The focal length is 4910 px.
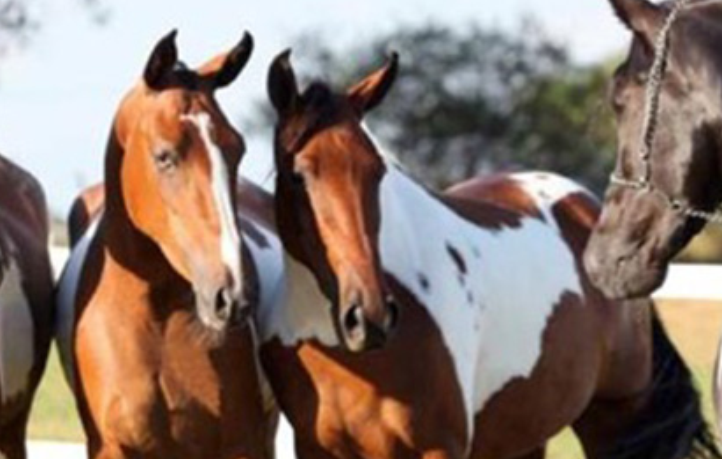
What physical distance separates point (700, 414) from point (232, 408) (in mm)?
3679

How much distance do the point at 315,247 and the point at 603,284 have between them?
134 cm

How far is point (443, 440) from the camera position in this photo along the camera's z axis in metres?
13.9

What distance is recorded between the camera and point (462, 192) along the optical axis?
16.5 m

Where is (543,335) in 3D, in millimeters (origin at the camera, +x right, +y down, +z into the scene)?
(575, 332, 15429)

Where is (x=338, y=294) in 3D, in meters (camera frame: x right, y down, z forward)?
(-0.06, 0.18, 13.39)

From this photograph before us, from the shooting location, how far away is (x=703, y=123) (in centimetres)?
1186

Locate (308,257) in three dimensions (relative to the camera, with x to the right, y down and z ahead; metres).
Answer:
(-0.15, 0.08, 13.77)

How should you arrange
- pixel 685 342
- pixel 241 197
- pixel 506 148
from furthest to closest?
1. pixel 506 148
2. pixel 685 342
3. pixel 241 197

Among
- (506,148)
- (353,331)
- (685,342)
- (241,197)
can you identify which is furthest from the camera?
(506,148)

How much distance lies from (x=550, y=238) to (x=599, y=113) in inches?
130

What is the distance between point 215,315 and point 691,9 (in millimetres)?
1752

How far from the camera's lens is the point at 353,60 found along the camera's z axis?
72417 mm

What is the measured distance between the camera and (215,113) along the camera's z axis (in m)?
13.4

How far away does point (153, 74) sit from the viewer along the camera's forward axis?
1344 cm

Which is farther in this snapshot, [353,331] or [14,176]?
[14,176]

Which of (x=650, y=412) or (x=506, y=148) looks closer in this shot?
(x=650, y=412)

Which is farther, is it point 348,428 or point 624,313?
point 624,313

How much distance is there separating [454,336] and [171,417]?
0.95 metres

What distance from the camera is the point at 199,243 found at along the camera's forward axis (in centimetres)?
1310

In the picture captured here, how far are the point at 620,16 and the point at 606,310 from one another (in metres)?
4.38

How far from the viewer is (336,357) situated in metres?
13.8

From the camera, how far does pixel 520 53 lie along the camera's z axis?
242ft
